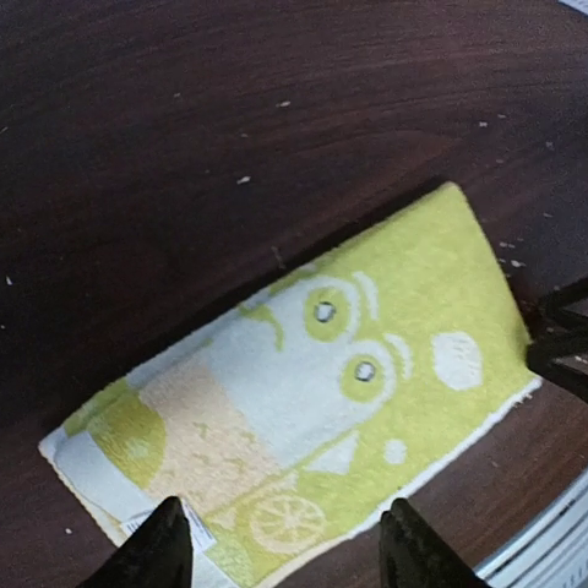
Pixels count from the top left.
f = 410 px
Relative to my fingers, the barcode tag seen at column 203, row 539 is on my left.
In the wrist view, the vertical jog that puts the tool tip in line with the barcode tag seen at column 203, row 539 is 3.3 inches down.
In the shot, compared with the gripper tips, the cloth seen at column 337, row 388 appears higher.
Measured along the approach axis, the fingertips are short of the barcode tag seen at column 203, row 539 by 1.8 inches.
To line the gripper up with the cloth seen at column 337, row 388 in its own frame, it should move 0.9 inches to the right and 0.9 inches down.
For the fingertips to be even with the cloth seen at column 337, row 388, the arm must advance 3.5 inches.
